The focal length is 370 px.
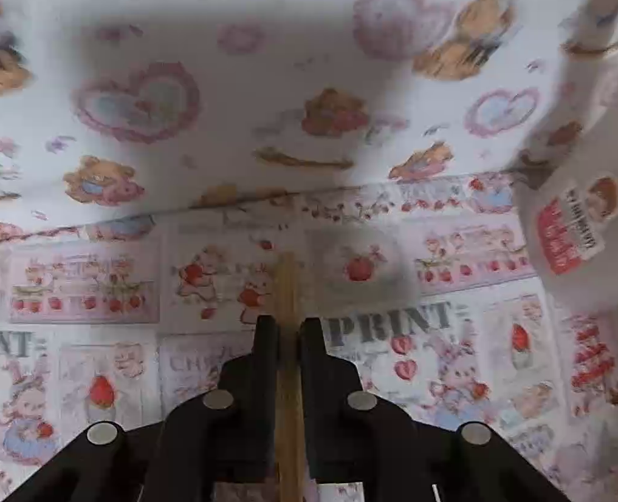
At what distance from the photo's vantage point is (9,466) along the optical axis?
0.097m

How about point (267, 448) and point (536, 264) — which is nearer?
point (267, 448)

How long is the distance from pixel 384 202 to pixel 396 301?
0.045m

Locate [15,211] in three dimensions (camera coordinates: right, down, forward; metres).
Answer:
(-0.117, -0.014, 0.115)

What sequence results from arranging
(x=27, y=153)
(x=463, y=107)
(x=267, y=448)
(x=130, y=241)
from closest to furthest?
(x=267, y=448), (x=27, y=153), (x=463, y=107), (x=130, y=241)

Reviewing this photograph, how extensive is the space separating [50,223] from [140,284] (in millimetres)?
50

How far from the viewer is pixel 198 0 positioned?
6.3 centimetres

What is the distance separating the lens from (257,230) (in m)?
0.150

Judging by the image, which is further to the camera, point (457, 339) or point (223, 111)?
point (457, 339)

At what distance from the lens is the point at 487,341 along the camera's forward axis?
14.4 centimetres

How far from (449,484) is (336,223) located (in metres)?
0.112

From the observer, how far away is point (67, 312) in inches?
4.96

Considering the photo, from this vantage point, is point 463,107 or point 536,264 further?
point 536,264

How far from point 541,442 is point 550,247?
0.090 m

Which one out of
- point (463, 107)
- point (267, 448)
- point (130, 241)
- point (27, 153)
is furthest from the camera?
point (130, 241)

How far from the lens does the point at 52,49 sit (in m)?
0.061

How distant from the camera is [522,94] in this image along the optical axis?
4.62 inches

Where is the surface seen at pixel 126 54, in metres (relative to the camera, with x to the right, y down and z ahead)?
(-0.042, -0.046, 0.071)

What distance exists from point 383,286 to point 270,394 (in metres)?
0.077

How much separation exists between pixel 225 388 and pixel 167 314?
58 millimetres

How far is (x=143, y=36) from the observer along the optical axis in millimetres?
68

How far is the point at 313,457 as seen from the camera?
68 mm

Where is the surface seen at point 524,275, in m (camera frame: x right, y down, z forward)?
(0.104, 0.013, 0.158)
